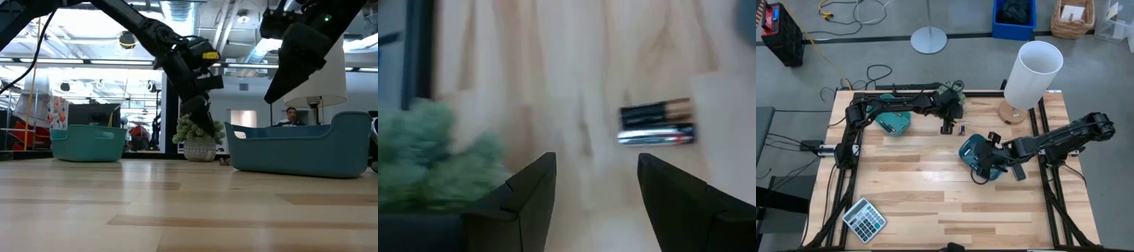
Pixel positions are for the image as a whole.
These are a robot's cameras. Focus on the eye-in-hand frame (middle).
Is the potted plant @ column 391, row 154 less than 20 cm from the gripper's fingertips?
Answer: Yes
